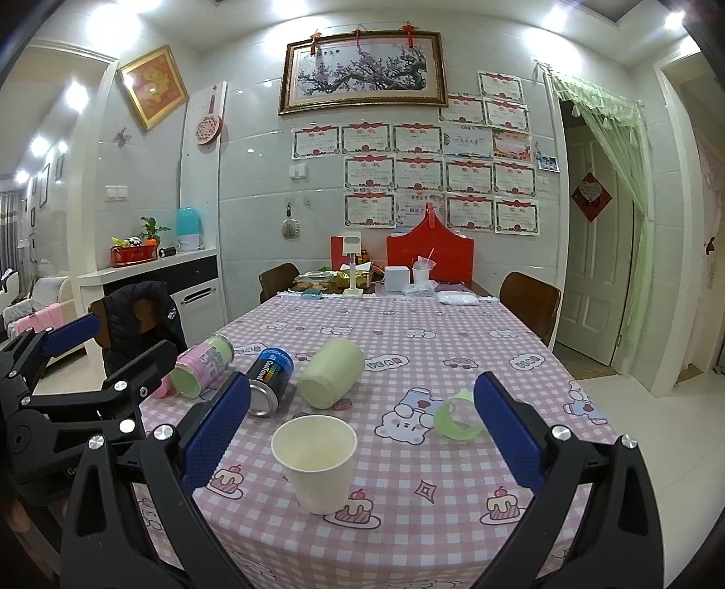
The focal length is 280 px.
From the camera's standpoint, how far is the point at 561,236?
1286 millimetres

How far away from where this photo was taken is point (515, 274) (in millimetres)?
1065

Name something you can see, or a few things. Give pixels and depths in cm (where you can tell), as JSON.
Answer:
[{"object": "green tape roll", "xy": [456, 418], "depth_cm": 33.4}, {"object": "red stand", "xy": [431, 256]}, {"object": "table", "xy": [454, 535]}, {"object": "pale green jar", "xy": [332, 374], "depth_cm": 37.4}, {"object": "paper cup", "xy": [314, 462], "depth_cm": 24.8}, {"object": "blue drink can", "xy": [268, 381], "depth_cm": 35.4}]

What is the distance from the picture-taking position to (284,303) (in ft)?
3.015

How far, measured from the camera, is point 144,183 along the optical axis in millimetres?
1195

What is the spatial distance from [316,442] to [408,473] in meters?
0.111

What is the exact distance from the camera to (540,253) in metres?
1.334

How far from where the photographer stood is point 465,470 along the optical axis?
0.256 metres

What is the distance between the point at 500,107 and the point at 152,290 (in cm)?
195.9

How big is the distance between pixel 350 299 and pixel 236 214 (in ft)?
3.458

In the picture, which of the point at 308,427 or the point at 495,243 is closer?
the point at 308,427

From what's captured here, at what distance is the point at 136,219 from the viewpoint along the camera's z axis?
117.9 centimetres

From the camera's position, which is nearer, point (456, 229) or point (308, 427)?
point (308, 427)

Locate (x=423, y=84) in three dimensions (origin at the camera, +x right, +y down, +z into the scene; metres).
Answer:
(0.341, -1.160, 1.188)

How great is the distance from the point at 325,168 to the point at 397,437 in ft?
4.634

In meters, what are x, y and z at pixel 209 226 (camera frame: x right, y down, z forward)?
(-0.966, -0.441, 1.560)

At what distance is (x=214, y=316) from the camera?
1590mm

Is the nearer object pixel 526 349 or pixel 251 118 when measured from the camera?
pixel 526 349
